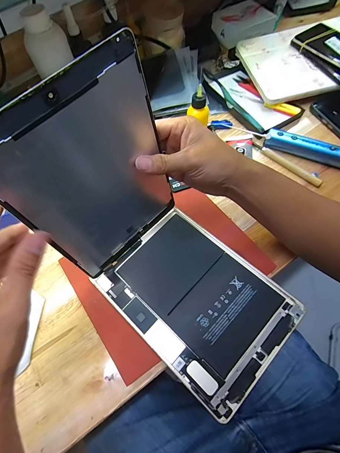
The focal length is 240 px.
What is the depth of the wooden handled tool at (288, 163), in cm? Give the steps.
Opposite edges: (252, 143), (321, 185)
Actual size parallel to the image plane ≈ 13.3 cm
Size in pixels = √((321 - 252)² + (185 - 143)²) = 81 px
Distance from the camera = focal length · actual size / size in pixels = 240 · 13.3 / 81 = 39.4 cm
